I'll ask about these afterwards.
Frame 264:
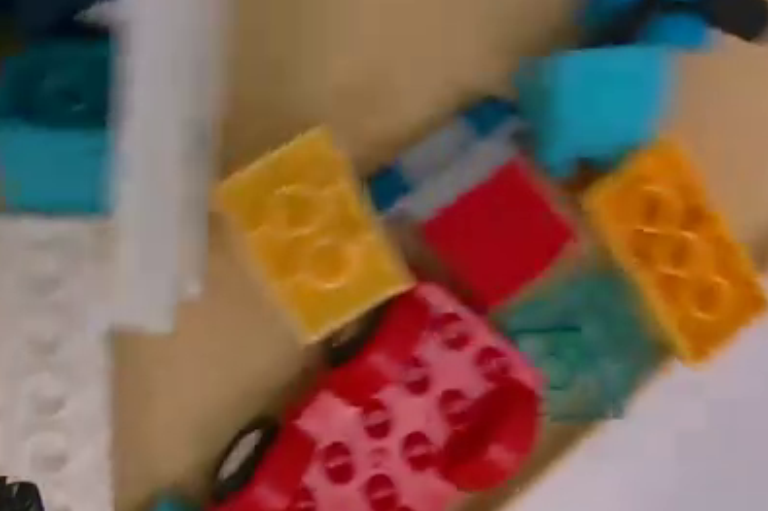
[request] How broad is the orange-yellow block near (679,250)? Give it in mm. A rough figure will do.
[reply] Approximately 33 millimetres.
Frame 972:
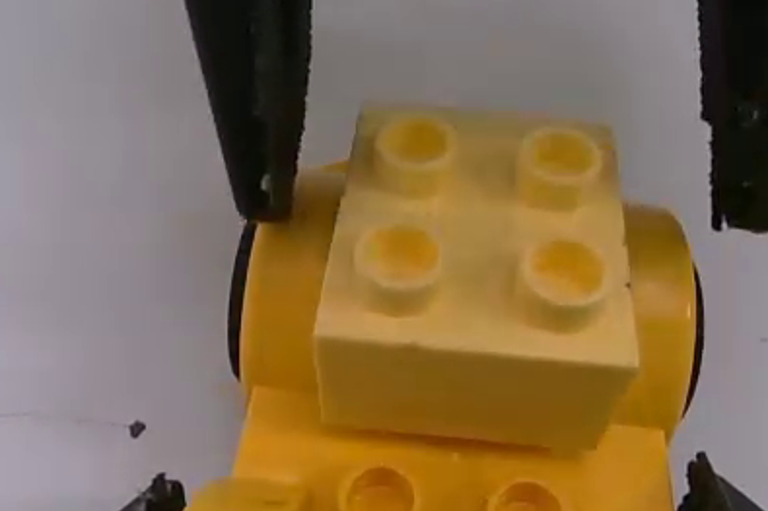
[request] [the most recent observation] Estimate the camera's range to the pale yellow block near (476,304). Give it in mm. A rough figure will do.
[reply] Around 80 millimetres.
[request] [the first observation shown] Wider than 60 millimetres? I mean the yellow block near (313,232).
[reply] no
